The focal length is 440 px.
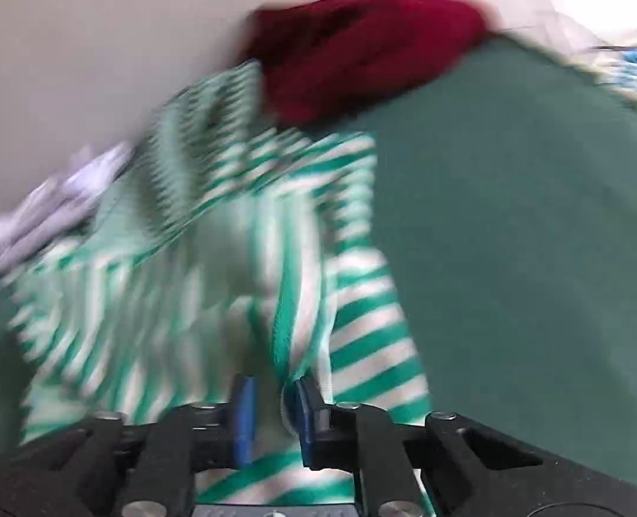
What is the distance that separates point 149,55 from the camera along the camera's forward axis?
1.610ft

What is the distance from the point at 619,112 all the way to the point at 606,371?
183 millimetres

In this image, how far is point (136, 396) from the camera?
0.548 ft

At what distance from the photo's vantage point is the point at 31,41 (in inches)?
17.00

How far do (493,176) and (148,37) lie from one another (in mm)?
469

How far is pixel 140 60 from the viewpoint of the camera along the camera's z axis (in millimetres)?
491

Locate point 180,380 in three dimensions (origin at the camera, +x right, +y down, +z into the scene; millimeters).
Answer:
(-57, 50, 168)

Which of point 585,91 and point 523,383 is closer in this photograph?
point 523,383

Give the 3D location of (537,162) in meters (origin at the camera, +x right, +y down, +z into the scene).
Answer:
(0.119, -0.052, 0.209)

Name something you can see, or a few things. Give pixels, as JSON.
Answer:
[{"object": "striped shirt", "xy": [285, 319]}]

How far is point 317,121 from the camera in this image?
33.2 cm

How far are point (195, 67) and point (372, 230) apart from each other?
0.422m

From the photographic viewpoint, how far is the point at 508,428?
0.125m

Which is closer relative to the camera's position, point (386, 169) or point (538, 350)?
point (538, 350)

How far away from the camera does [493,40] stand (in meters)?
0.334

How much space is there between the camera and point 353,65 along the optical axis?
12.40 inches

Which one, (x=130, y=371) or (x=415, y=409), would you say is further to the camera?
(x=130, y=371)

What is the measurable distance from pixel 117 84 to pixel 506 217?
519 mm
